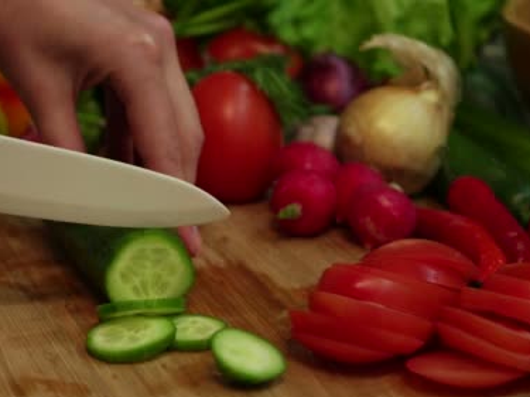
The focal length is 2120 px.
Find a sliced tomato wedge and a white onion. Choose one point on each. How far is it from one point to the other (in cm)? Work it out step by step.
Sliced tomato wedge: at (354, 332), depth ~ 93.2 cm
White onion: at (403, 115), depth ~ 117.9 cm
Offset in the image plane ~ 12.2 cm
Depth offset = 117.9 - 93.2 = 24.7 cm
Distance = sqrt(offset in the image plane**2 + depth offset**2) = sqrt(12.2**2 + 24.7**2) = 27.5 cm
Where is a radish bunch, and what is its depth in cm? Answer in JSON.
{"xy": [337, 197], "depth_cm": 112.6}
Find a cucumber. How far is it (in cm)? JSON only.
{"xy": [127, 260], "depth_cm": 101.1}
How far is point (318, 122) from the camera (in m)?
1.224
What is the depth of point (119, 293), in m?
1.009
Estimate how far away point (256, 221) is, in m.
1.149
